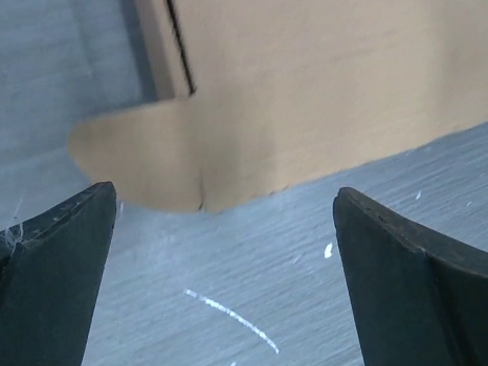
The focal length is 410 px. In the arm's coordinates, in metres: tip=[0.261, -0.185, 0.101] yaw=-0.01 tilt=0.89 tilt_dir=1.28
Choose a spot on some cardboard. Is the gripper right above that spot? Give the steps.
Cardboard: pixel (359, 26)
Spot straight below the gripper: (193, 177)
Error right in the image ≈ 0.074 m
Error up in the image ≈ 0.071 m
Image right, in the arm's axes = (cos(yaw), sin(yaw)) = (cos(-0.01), sin(-0.01)) = (1.000, -0.010)
Image up, in the arm's axes = (-sin(yaw), cos(yaw)) = (0.010, 1.000)
Move = error right · image right + error up · image up = 0.074 · (1.000, -0.010) + 0.071 · (0.010, 1.000) = (0.075, 0.070) m
New position = tip + move = (0.261, -0.185) + (0.075, 0.070) = (0.336, -0.115) m
Distance to move = √(0.075² + 0.070²) = 0.103 m
Lined up (within 0.02 m)? 0.103 ≥ 0.02, so no
